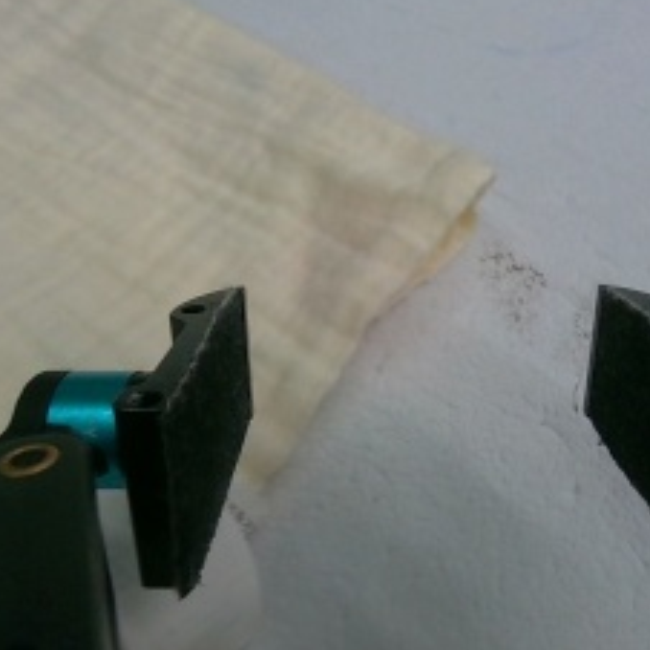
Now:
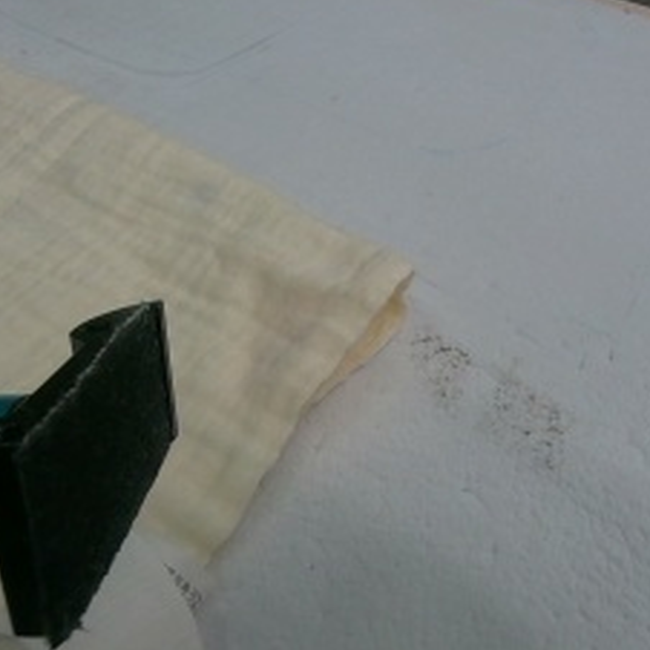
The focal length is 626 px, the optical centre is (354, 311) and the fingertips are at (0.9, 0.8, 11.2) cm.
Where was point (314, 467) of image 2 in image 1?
[376, 390]
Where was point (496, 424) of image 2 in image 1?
[576, 353]
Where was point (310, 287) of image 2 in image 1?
[376, 188]
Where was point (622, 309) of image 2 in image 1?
out of view
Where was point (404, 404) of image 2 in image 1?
[473, 325]
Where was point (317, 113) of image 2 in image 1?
out of view
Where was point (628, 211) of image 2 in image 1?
out of view
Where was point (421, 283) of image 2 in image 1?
[491, 193]
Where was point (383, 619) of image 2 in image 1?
[456, 561]
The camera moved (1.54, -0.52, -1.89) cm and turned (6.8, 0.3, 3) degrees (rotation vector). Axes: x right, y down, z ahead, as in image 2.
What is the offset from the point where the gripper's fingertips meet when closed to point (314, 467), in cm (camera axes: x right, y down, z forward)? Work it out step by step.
In image 1: (376, 390)
Lens distortion: small
With the camera's turn undone = (376, 390) rotated by (-6.8, -0.3, -3) degrees = (379, 466)
Parallax in x = 379 - 314 = 65 px
Pixels from centre = 379 - 354 = 25 px
Depth = (focal length * move right - pixels from centre * move ahead) / parallax = (626 * 1.54 - 25 * (-1.89)) / 65 = (964.04 - (-47.25)) / 65 = 1011.29 / 65 = 15.6 cm
Right of the camera = (x - centre x) * depth / focal length = (314 - 354) * 15.6 / 626 = -1.0 cm
Down from the camera = (y - centre y) * depth / focal length = (467 - 311) * 15.6 / 626 = 3.9 cm
Offset = (right, down, depth) - fingertips = (-1.0, 3.9, 15.6) - (0.9, 0.8, 11.2) = (-1.9, 3.1, 4.4) cm
Between the fingers? no
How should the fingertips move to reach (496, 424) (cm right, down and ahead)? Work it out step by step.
In image 1: (576, 353)
Lens distortion: small
With the camera's turn undone = (576, 353) rotated by (-6.8, -0.3, -3) degrees = (579, 417)
Parallax in x = 579 - 496 = 83 px
Pixels from centre = 579 - 354 = 225 px
Depth = (focal length * move right - pixels from centre * move ahead) / parallax = (626 * 1.54 - 225 * (-1.89)) / 83 = (964.04 - (-425.25)) / 83 = 1389.29 / 83 = 16.7 cm
Right of the camera = (x - centre x) * depth / focal length = (496 - 354) * 16.7 / 626 = 3.8 cm
Down from the camera = (y - centre y) * depth / focal length = (424 - 311) * 16.7 / 626 = 3.0 cm
Offset = (right, down, depth) - fingertips = (3.8, 3.0, 16.7) - (0.9, 0.8, 11.2) = (2.9, 2.2, 5.5) cm
Between the fingers? no
